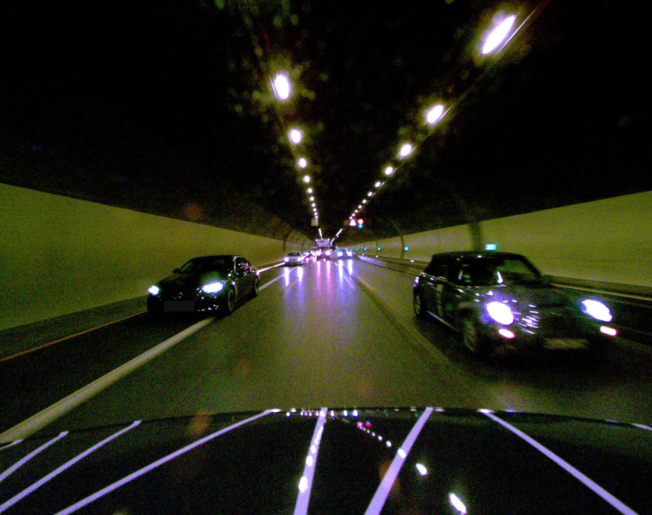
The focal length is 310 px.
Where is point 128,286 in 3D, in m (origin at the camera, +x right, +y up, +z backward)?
(-6.54, -0.97, -10.29)

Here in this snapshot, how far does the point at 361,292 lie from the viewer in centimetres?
1158

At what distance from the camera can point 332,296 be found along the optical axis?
1076cm

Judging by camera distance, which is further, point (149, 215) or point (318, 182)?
point (318, 182)

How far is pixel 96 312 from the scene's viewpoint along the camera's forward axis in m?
8.67

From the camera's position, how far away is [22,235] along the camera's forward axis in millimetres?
6910

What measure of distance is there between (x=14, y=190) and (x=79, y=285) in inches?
112

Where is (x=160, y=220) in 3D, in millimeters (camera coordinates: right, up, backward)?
(-6619, 1501, -12421)

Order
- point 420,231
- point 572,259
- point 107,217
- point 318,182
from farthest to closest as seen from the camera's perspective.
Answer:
point 420,231 → point 318,182 → point 572,259 → point 107,217

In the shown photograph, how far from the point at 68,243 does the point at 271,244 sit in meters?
29.8

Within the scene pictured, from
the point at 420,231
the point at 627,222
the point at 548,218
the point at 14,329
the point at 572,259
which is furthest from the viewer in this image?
the point at 420,231

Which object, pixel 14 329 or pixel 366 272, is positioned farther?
pixel 366 272

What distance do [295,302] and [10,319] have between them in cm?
652

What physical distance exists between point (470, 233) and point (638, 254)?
11702 millimetres

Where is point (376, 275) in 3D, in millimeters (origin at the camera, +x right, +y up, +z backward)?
(2983, -1037, -18616)

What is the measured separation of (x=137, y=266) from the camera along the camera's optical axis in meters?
11.1

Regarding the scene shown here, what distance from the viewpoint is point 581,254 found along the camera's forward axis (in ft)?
40.3

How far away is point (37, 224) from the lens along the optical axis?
7247 mm

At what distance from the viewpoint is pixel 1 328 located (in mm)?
6207

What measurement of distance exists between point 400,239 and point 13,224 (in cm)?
3947

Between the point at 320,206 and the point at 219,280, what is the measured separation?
38.9m

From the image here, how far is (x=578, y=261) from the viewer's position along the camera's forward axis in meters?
12.4

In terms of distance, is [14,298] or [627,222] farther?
[627,222]
